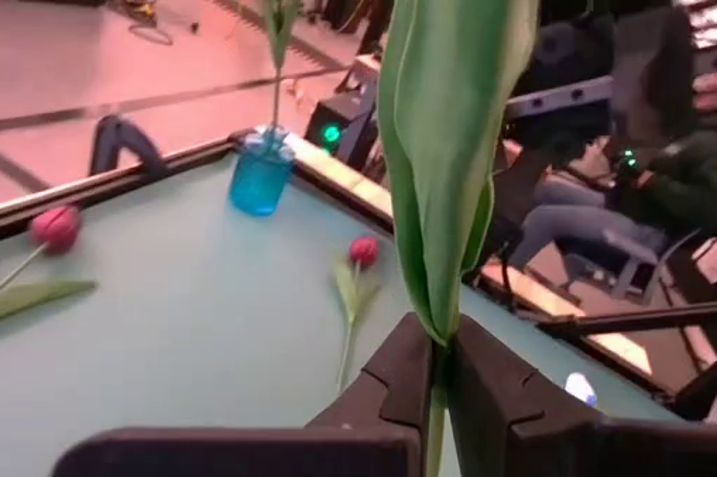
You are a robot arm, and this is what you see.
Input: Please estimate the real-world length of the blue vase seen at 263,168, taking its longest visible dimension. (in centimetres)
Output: 10.5cm or so.
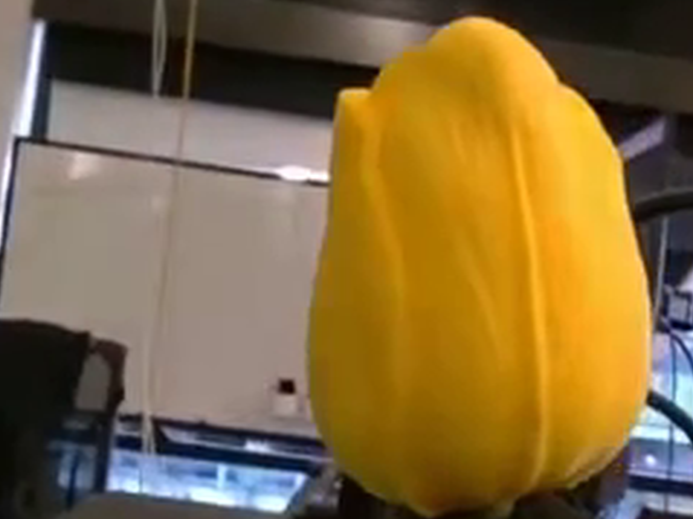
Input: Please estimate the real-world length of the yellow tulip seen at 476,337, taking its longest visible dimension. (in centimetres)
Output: 5.0cm or so.
